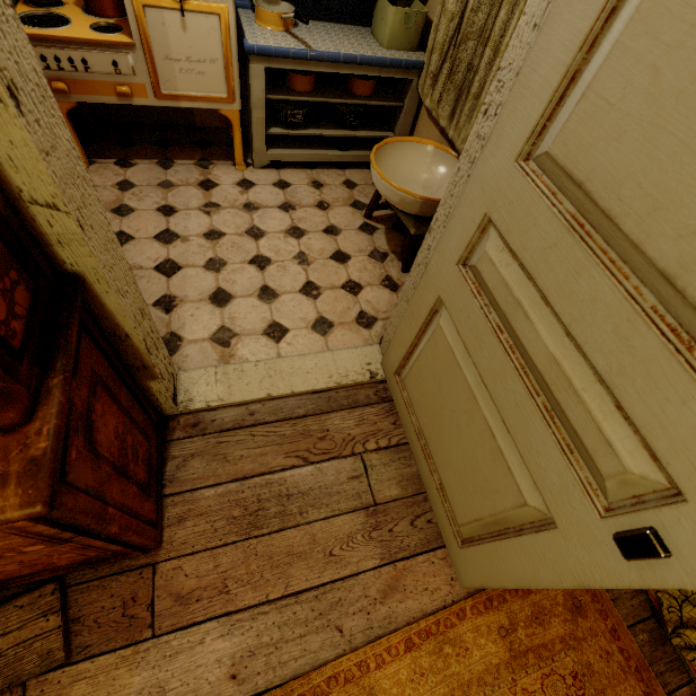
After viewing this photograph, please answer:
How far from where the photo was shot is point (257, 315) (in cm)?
213

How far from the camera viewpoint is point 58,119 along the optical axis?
2.65 ft

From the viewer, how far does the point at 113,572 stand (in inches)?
53.2

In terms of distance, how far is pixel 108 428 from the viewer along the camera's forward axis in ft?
3.48

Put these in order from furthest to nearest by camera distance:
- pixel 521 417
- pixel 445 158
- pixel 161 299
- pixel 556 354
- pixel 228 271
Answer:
1. pixel 445 158
2. pixel 228 271
3. pixel 161 299
4. pixel 521 417
5. pixel 556 354

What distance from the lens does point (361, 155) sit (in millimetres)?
3064

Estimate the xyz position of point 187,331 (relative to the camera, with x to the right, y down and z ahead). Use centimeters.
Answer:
(-89, -9, 199)

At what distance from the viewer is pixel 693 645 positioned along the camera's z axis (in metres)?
1.36

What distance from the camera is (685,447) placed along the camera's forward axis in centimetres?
66

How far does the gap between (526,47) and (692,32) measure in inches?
16.8

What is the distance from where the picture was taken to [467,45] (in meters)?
2.13

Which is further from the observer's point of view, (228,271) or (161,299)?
(228,271)

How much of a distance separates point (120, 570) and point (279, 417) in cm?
85

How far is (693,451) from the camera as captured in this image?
654mm

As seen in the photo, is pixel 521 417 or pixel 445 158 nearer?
pixel 521 417

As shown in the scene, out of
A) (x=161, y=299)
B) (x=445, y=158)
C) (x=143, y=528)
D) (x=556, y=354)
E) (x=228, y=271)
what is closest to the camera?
(x=556, y=354)

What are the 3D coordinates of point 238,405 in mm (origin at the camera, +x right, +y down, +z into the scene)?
(-552, 291, 1803)

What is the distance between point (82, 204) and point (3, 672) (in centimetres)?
149

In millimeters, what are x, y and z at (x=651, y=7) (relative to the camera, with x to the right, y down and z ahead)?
(521, -585, 637)

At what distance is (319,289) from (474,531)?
5.20 feet

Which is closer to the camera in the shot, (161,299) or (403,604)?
(403,604)

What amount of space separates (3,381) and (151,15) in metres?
2.41

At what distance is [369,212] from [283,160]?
2.79ft
